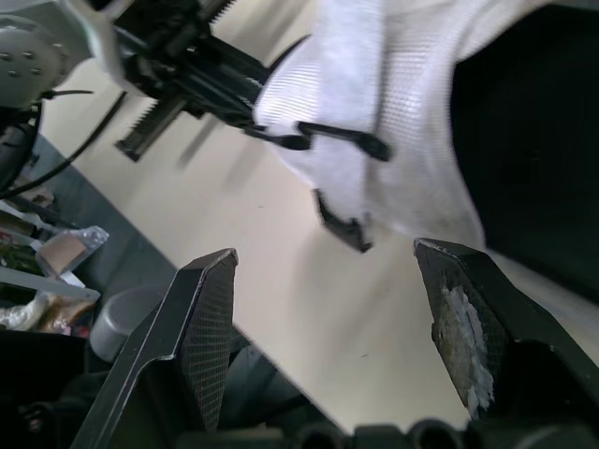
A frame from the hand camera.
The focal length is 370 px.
[request] the spot at (223, 198) further than 40 centimetres from cam
A) Yes B) No
[reply] B
[request] i need the depth for the spot at (235, 206)
A) 42.4 centimetres B) 20.1 centimetres
[reply] B
[request] Distance of the spot at (375, 259) from the lens?
A) 14.8 centimetres B) 7.6 centimetres C) 29.0 centimetres
[reply] A
[request] Could you estimate how far the spot at (280, 78) is from the camera?
A) 4.3 centimetres B) 13.4 centimetres C) 2.4 centimetres D) 7.5 centimetres
[reply] B
[request] Depth check: is the spot at (203, 181) in front of the spot at (111, 120) from the camera's point of view?
A) Yes B) No
[reply] A
[request] Along the viewing direction, how far away is the spot at (255, 99)?
A) 3.5 centimetres B) 16.4 centimetres C) 7.6 centimetres D) 35.6 centimetres
[reply] B
